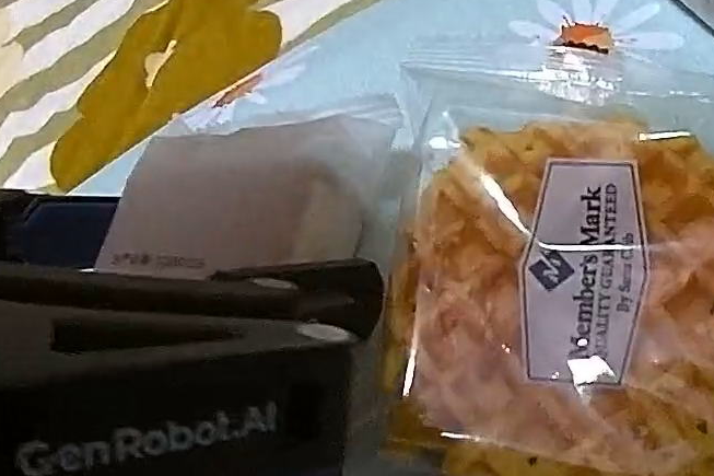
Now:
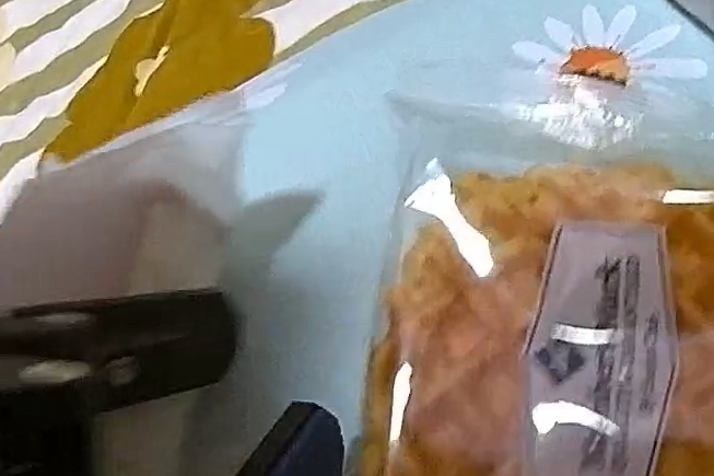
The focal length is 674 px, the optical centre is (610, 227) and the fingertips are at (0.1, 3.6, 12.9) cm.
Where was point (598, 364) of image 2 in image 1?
[583, 275]
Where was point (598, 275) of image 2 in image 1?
[582, 202]
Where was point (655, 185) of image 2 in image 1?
[630, 131]
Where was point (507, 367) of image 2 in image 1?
[508, 279]
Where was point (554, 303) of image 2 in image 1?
[546, 226]
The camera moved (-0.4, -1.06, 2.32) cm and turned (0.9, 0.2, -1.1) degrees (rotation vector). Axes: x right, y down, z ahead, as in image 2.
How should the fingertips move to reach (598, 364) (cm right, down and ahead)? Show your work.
In image 1: (583, 275)
Lens distortion: small
Corrected for the turn = (583, 275) rotated by (-0.9, -0.2, 1.1) degrees = (580, 285)
Shift in y = 285 − 364 = -79 px
Pixels from centre = 285 − 227 = 58 px
Depth = (focal length × move down − pixels from centre × move ahead) ÷ shift = (674 × (-1.06) − 58 × 2.32) ÷ (-79) = (-714.44 − 134.56) ÷ (-79) = -849 ÷ (-79) = 10.7 cm
Right of the camera = (x − centre x) × depth ÷ focal length = (598 − 610) × 10.7 ÷ 674 = -0.2 cm
Down from the camera = (y − centre y) × depth ÷ focal length = (364 − 227) × 10.7 ÷ 674 = 2.2 cm
Offset = (right, down, depth) − fingertips = (-0.2, 2.2, 10.7) − (0.1, 3.6, 12.9) = (-0.3, -1.4, -2.2) cm
Between the fingers? no
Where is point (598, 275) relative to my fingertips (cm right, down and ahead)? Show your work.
In image 1: (582, 202)
Lens distortion: small
Corrected for the turn = (582, 202) rotated by (-0.9, -0.2, 1.1) degrees = (580, 212)
Shift in y = 212 − 275 = -63 px
Pixels from centre = 212 − 227 = -15 px
Depth = (focal length × move down − pixels from centre × move ahead) ÷ shift = (674 × (-1.06) − (-15) × 2.32) ÷ (-63) = (-714.44 − (-34.8)) ÷ (-63) = -679.64 ÷ (-63) = 10.8 cm
Right of the camera = (x − centre x) × depth ÷ focal length = (598 − 610) × 10.8 ÷ 674 = -0.2 cm
Down from the camera = (y − centre y) × depth ÷ focal length = (275 − 227) × 10.8 ÷ 674 = 0.8 cm
Offset = (right, down, depth) − fingertips = (-0.2, 0.8, 10.8) − (0.1, 3.6, 12.9) = (-0.3, -2.8, -2.1) cm
Between the fingers? no
